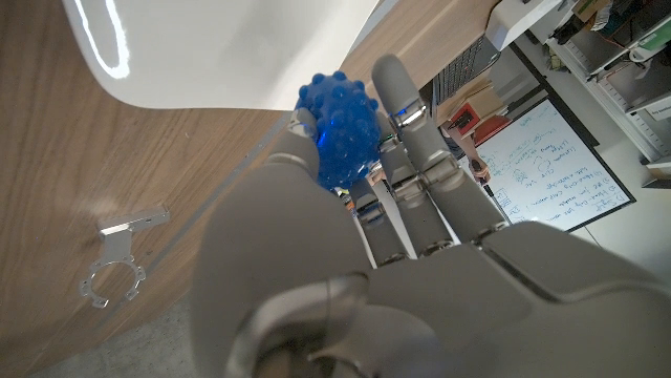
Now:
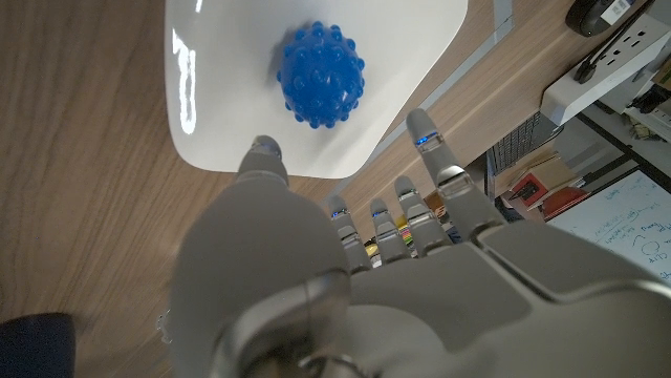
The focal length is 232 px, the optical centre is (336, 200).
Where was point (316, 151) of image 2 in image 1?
[250, 72]
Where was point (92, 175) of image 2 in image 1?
out of view
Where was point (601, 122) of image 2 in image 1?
[527, 52]
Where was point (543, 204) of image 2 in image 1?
[475, 132]
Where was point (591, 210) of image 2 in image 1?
[509, 136]
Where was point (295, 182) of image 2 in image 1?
[229, 113]
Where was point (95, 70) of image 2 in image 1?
out of view
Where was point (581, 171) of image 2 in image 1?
[507, 100]
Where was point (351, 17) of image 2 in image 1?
out of view
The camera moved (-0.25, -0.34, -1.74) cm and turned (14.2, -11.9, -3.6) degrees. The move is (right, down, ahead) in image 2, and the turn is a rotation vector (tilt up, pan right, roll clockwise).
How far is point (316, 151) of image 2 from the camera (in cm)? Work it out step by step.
Match in image 1: (250, 72)
Lens distortion: small, but non-square pixels can throw off triangulation
Depth ≈ 25.1 cm
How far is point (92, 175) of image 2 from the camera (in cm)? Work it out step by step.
Match in image 1: out of view, so can't triangulate
Depth ≈ 19.2 cm
